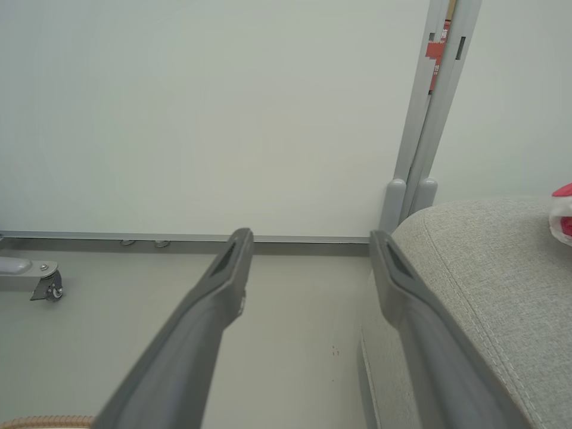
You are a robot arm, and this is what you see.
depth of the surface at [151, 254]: 31.7 inches
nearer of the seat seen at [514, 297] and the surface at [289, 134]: the seat seen at [514, 297]
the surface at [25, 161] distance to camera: 25.7 inches
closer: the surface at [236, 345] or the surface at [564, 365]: the surface at [564, 365]
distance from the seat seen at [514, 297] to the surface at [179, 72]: 23.4 inches
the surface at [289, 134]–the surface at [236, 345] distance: 17.1 inches
